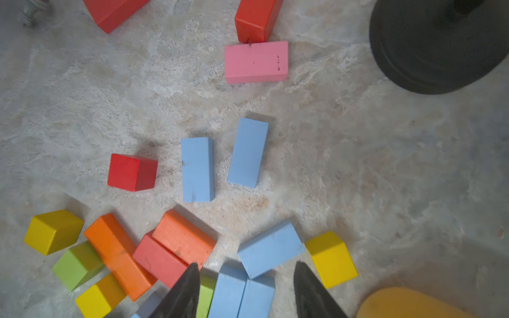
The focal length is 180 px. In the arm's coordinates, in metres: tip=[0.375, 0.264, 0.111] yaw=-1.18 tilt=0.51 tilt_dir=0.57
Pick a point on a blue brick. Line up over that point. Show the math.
Blue brick: at (271, 248)
Spot straight below the gripper: (257, 222)
Error right in the image ≈ 0.014 m
Error up in the image ≈ -0.020 m
Image right, in the arm's axes = (cos(yaw), sin(yaw)) = (cos(-1.18), sin(-1.18)) = (0.381, -0.925)
Image up, in the arm's axes = (-sin(yaw), cos(yaw)) = (0.925, 0.381)
Move = error right × image right + error up × image up = 0.014 × (0.381, -0.925) + (-0.020) × (0.925, 0.381) = (-0.013, -0.021) m
New position = tip + move = (0.375, 0.264) + (-0.013, -0.021) = (0.362, 0.243) m
Distance to move = √((-0.013)² + (-0.021)²) = 0.025 m
Lined up already (within 0.02 m)? 0.025 ≥ 0.02, so no
